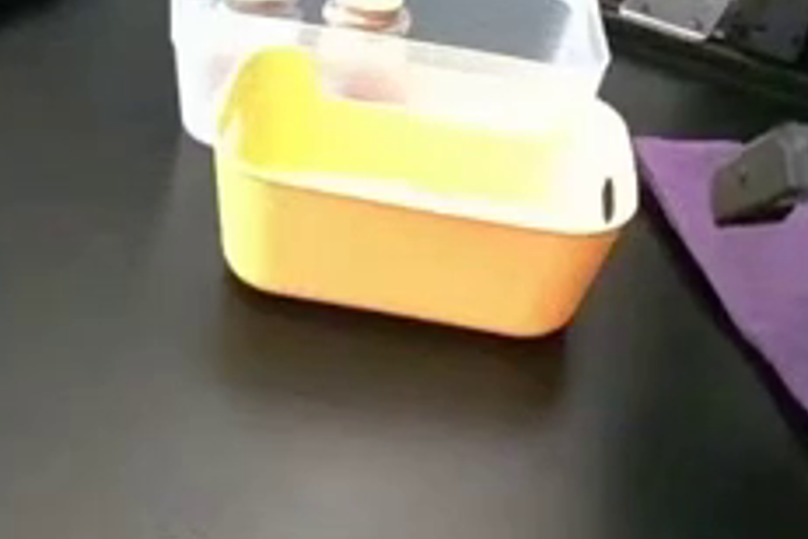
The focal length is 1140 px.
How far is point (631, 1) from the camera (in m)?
0.645
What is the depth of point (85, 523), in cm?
34.7
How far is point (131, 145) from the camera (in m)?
0.501
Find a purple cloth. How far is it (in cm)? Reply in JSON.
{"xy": [802, 302], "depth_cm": 46.9}
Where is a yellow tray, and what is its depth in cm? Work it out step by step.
Position in the image: (414, 215)
Edges: (217, 160), (620, 229)
Apparent size = sqrt((620 - 217)^2 + (229 - 160)^2) = 409 px
Actual size ≈ 14.2 cm
Depth = focal length * actual size / apparent size = 1140 * 14.2 / 409 = 39.6 cm
